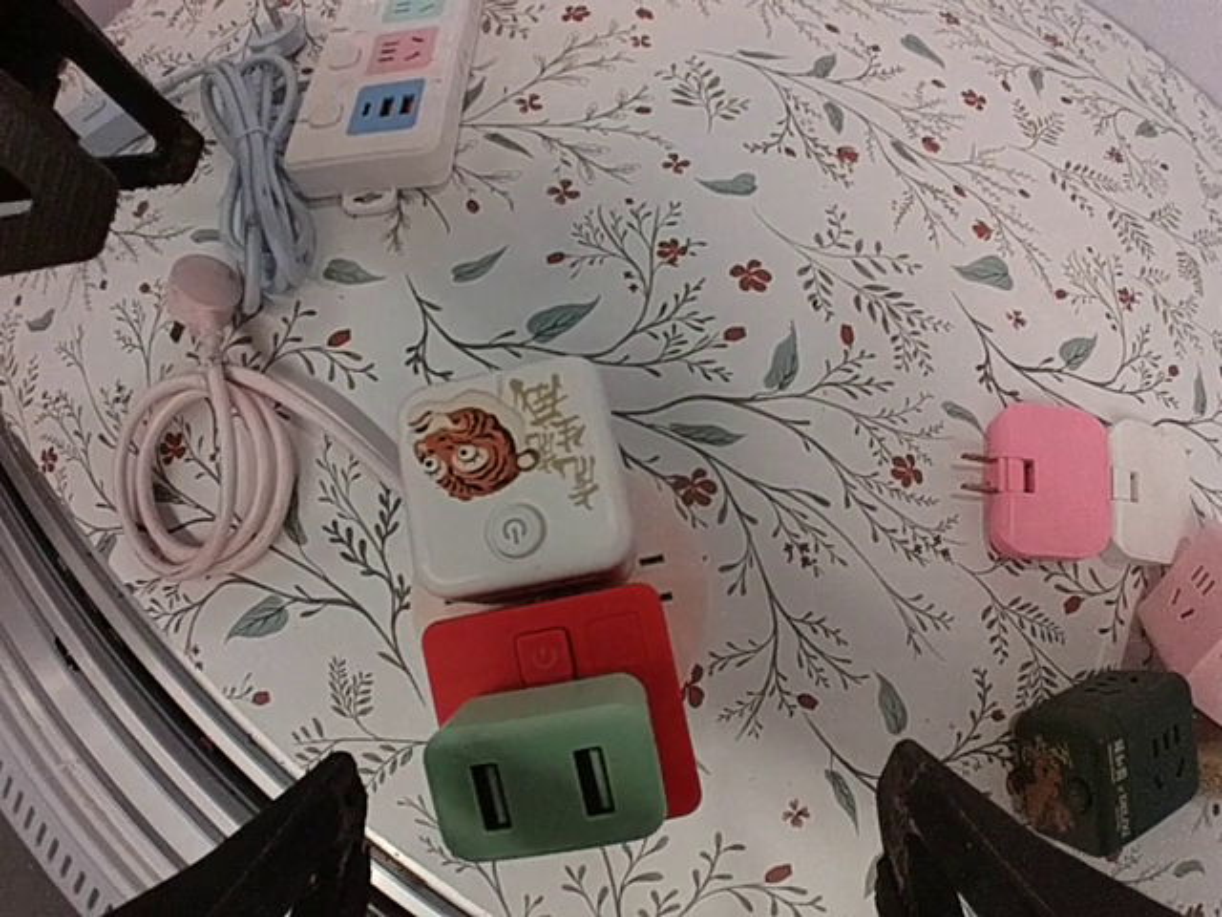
<question>Dragging both straight at the camera, does the plug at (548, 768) reach it before the white cube socket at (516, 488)?</question>
<answer>yes</answer>
<question>With depth measured from the camera, does `depth(the white cube socket) < depth(the plug)` hold?</question>
<answer>no</answer>
